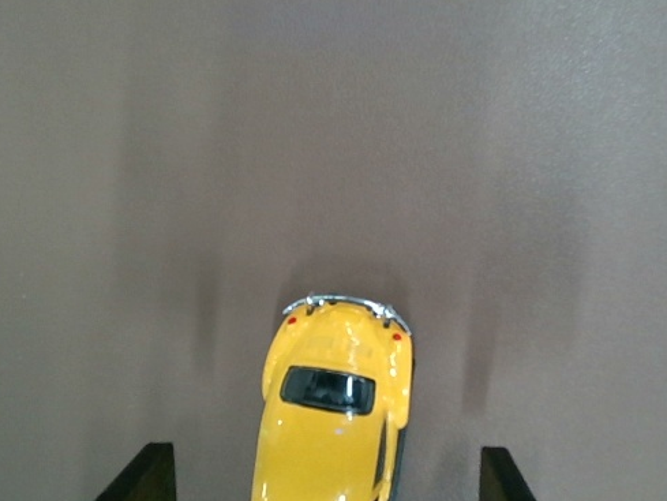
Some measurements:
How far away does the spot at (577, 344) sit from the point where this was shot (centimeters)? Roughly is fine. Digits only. 16
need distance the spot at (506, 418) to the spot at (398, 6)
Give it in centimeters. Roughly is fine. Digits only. 14
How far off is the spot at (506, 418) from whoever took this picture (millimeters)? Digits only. 167
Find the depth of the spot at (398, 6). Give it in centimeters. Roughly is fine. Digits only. 17
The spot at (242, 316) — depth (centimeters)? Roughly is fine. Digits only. 18
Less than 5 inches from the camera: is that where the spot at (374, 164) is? No.
